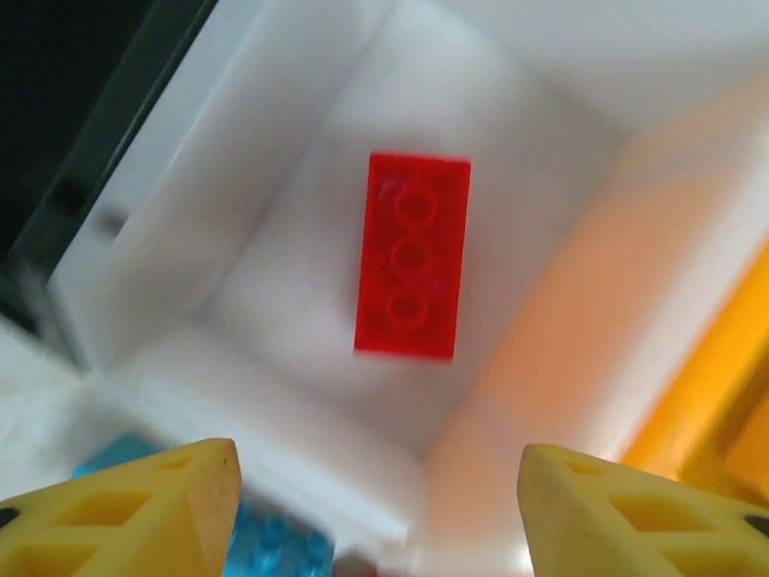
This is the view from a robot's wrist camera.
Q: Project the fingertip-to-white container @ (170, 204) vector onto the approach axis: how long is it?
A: ~4 cm.
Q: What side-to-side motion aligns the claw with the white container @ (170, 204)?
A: 5 cm left.
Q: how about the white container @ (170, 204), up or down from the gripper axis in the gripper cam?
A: Up.
